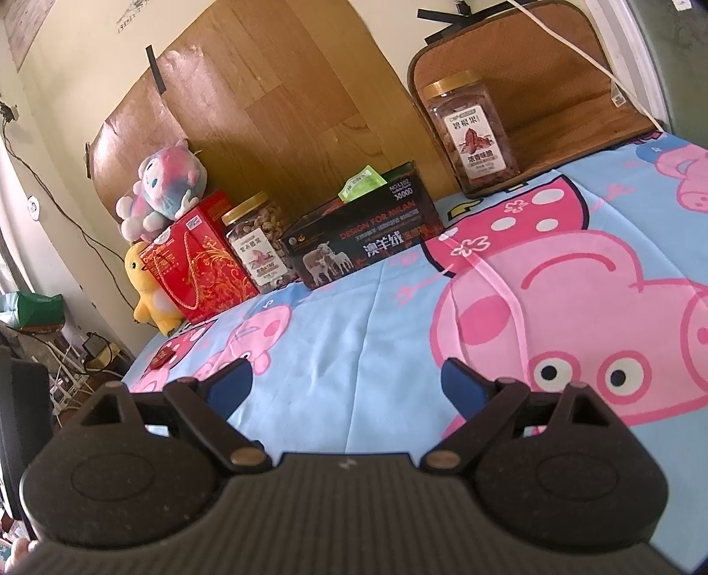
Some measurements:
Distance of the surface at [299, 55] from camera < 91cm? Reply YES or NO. YES
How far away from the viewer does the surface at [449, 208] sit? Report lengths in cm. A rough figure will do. Roughly 44cm from the viewpoint.
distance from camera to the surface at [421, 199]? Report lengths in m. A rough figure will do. Approximately 0.36m.
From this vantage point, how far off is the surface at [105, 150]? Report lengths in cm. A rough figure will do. 60cm from the camera.
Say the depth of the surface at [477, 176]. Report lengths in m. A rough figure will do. 0.41m or so.
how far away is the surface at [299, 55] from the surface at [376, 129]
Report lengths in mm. It's about 186mm.
